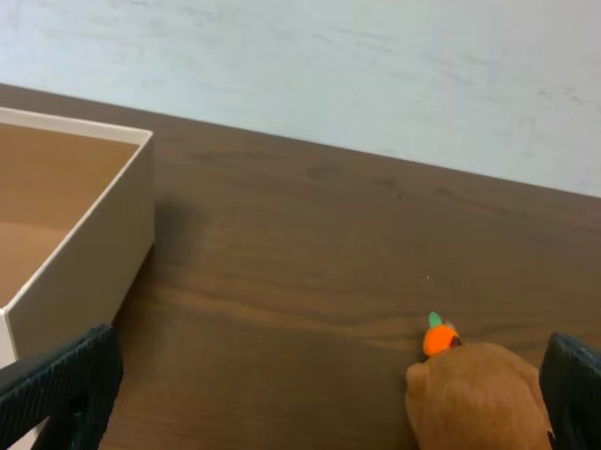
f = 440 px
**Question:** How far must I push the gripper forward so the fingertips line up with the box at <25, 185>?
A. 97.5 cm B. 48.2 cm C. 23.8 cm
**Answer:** C.

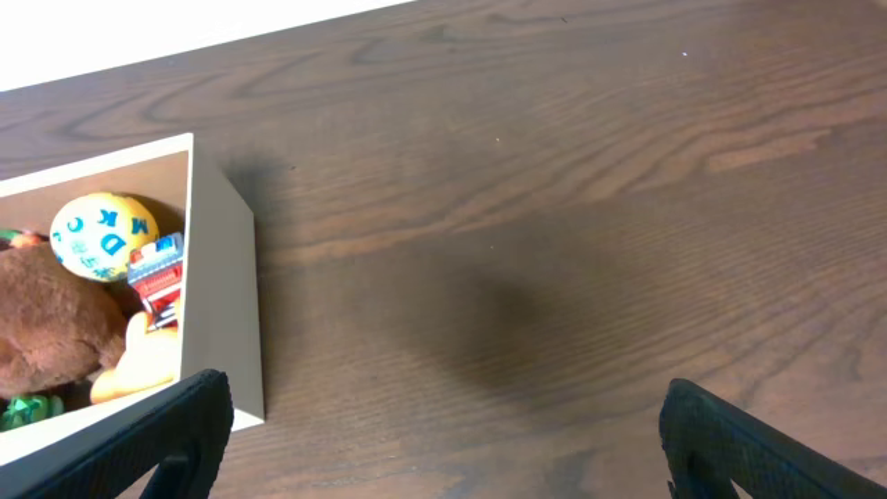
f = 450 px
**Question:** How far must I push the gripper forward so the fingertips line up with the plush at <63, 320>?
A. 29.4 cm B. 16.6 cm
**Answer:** B.

